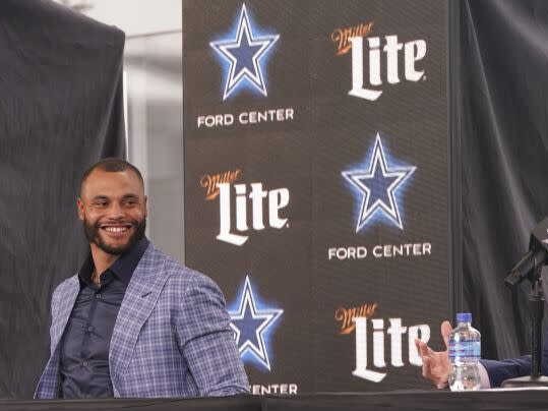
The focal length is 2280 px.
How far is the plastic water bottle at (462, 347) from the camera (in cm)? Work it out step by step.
Endpoints: (464, 312), (463, 391)
True size ≈ 19.4 cm
Size in pixels = √((464 − 463)² + (391 − 312)²) = 79 px
Distance = focal length × true size / size in pixels = 2280 × 19.4 / 79 = 559.9 cm
